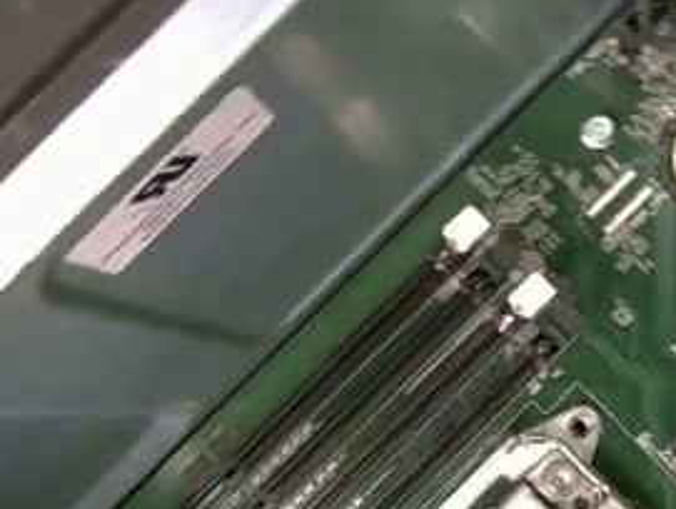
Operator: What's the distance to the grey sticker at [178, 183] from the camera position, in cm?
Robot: ~13 centimetres
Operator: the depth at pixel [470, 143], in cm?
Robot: ~23 centimetres
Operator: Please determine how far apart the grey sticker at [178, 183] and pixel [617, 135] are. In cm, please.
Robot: ~13 centimetres
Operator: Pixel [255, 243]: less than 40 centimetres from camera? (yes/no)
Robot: yes
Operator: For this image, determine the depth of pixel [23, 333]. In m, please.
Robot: ~0.13 metres
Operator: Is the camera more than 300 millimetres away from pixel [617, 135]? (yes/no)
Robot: no
